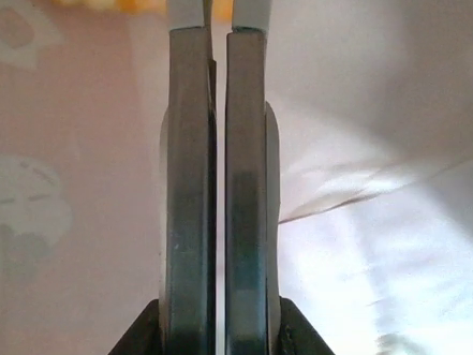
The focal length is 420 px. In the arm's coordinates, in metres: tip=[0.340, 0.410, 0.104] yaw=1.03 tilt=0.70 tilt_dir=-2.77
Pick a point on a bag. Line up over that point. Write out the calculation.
Bag: pixel (386, 52)
Where the gripper would land: (346, 242)
Offset right in the image: about 0.014 m
Offset up in the image: about 0.074 m
Image right, in the arm's axes = (cos(yaw), sin(yaw)) = (cos(1.03), sin(1.03)) = (0.515, 0.857)
Image up, in the arm's axes = (-sin(yaw), cos(yaw)) = (-0.857, 0.515)
Move = offset right * image right + offset up * image up = 0.014 * (0.515, 0.857) + 0.074 * (-0.857, 0.515) = (-0.056, 0.050) m
Goal = tip + move = (0.340, 0.410) + (-0.056, 0.050) = (0.284, 0.460) m
Distance to move = sqrt((-0.056)^2 + 0.050^2) = 0.075 m
Already lined up (within 0.02 m)? 0.075 >= 0.02, so no
